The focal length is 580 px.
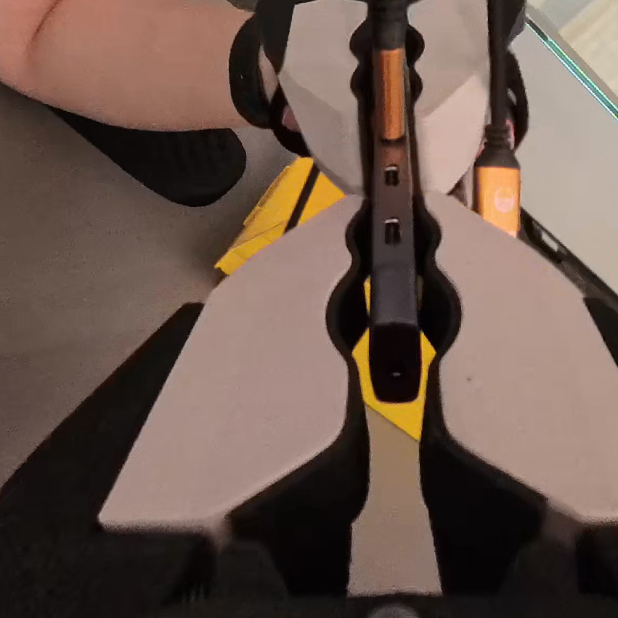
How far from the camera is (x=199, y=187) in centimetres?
48.7

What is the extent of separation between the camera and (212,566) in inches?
2.71

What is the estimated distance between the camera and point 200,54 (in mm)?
335

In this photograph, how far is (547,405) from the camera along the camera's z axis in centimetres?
7.5

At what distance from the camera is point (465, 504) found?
2.87 inches

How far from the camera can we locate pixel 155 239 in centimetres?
45.0

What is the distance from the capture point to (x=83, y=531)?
0.071 meters

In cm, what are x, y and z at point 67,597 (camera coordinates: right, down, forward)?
(-2.3, 2.7, 6.6)

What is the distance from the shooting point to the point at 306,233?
0.374ft

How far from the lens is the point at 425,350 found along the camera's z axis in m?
0.407
